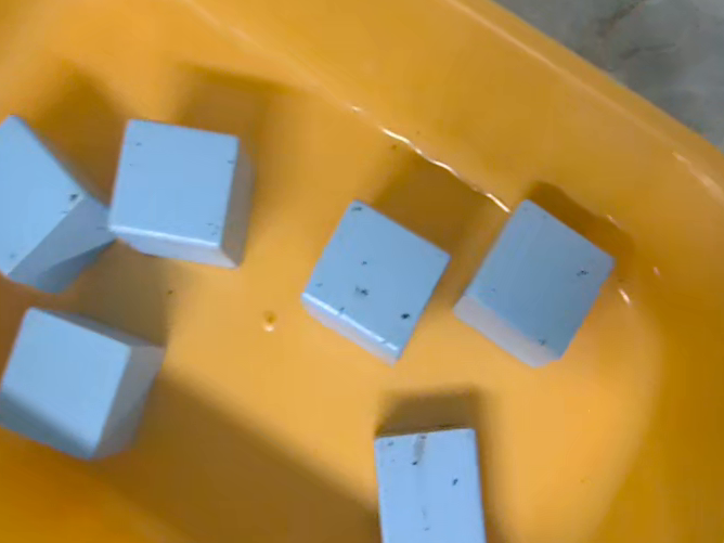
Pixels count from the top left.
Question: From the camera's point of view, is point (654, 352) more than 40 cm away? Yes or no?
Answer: no

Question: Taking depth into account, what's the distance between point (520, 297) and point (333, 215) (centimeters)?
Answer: approximately 6.3 cm

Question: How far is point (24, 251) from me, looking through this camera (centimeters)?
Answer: approximately 19.1 cm

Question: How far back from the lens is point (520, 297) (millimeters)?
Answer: approximately 189 mm

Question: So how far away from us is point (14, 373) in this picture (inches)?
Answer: approximately 7.3 in

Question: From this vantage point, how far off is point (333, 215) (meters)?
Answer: approximately 0.222 m

